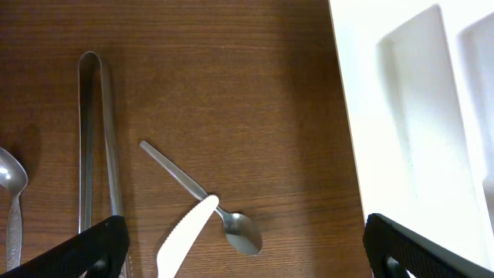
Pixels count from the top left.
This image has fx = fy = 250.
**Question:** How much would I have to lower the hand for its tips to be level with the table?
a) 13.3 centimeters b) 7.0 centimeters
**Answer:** a

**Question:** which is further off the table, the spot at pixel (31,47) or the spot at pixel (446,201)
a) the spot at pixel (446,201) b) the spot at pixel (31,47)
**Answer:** a

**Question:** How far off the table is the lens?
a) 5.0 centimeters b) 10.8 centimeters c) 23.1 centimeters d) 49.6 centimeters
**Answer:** c

